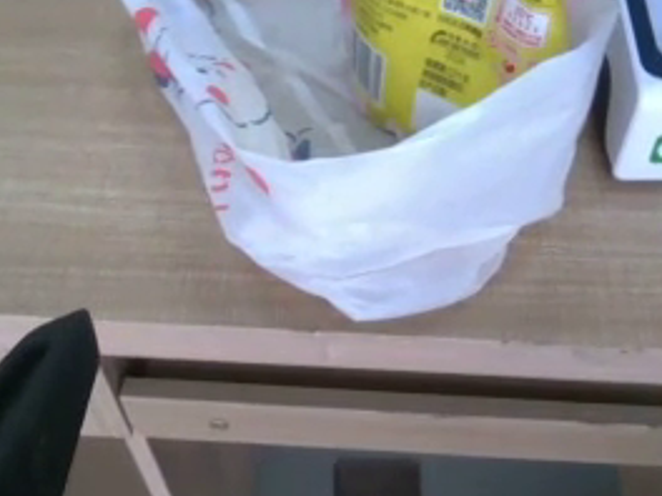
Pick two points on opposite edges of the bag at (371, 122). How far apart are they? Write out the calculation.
Physical size ≈ 21.1 cm
Endpoints: (144, 46), (562, 187)
Size in pixels = √((562 - 144)² + (187 - 46)²) = 441 px
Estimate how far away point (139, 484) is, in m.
0.98
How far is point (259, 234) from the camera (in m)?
0.35
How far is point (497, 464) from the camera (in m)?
1.15
